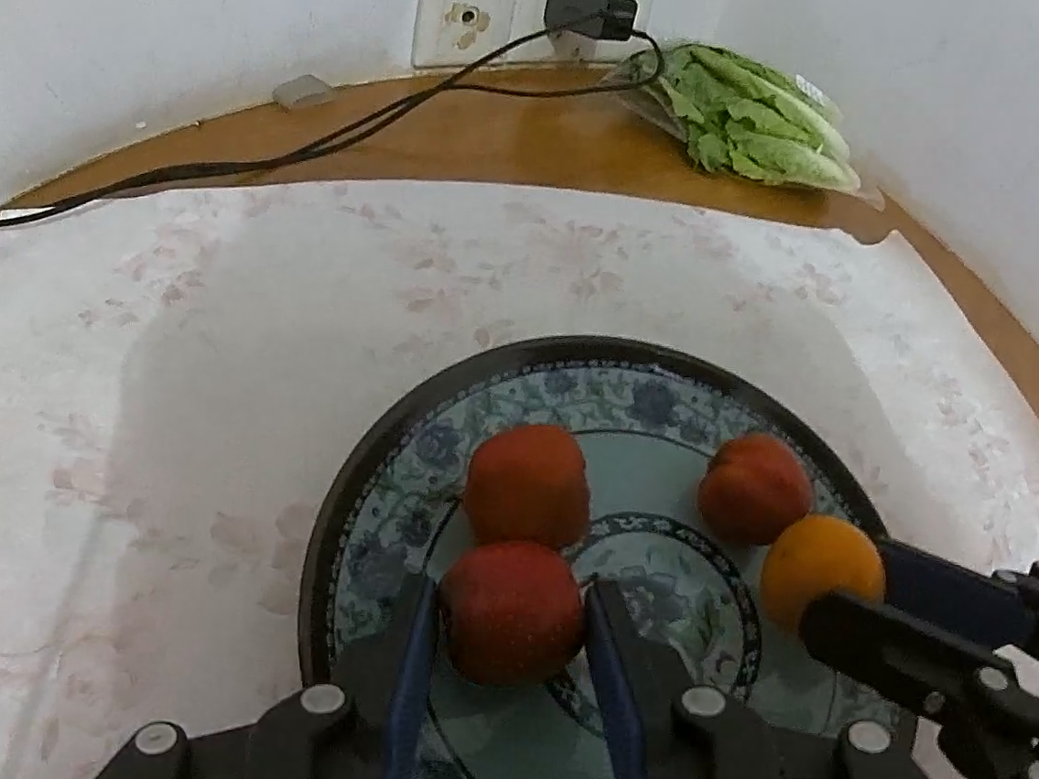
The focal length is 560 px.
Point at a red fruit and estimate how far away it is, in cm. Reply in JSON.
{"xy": [516, 619], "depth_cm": 10.5}
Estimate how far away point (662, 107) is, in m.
0.343
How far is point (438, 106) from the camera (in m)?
0.323
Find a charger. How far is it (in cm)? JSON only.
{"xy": [612, 12], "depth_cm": 32.3}
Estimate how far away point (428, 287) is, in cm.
20.7
